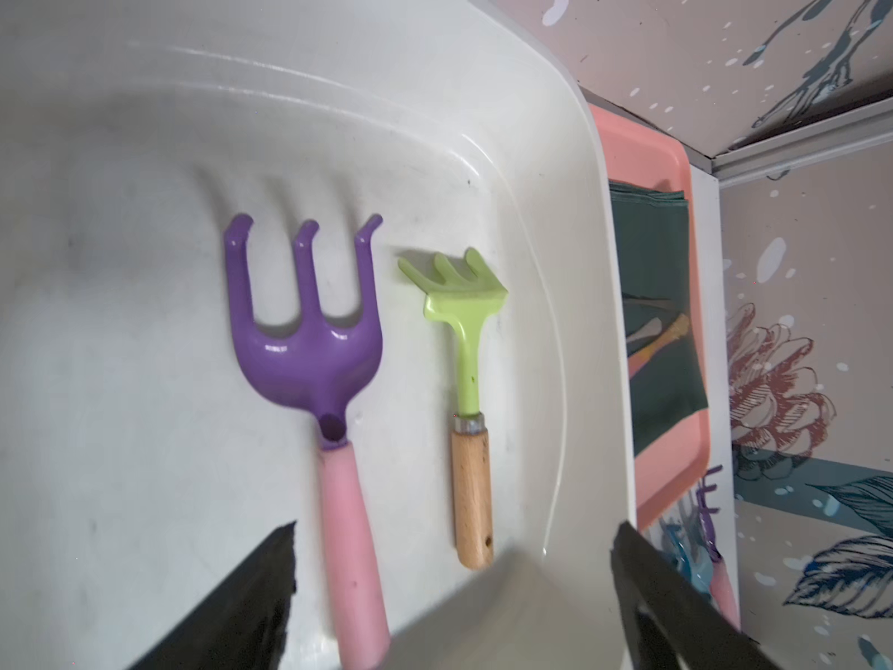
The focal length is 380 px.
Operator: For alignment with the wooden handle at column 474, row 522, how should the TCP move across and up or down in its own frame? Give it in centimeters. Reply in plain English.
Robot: In the tool frame, pointing the fingers straight at the wooden handle at column 474, row 522 calls for a shift of 1.2cm right and 11.3cm down.
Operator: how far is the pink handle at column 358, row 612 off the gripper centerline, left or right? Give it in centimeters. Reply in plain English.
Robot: The lateral move that lines the hand up with the pink handle at column 358, row 612 is 4.7cm left.
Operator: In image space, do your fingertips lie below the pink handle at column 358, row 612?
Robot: No.
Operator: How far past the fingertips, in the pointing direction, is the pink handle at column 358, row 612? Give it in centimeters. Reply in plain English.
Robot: Looking down the gripper's axis, the fingertips are behind the pink handle at column 358, row 612 by 4.2cm.
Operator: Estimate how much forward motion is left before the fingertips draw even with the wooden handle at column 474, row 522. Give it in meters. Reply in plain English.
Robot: To be level with the wooden handle at column 474, row 522, the gripper must still advance 0.091m.
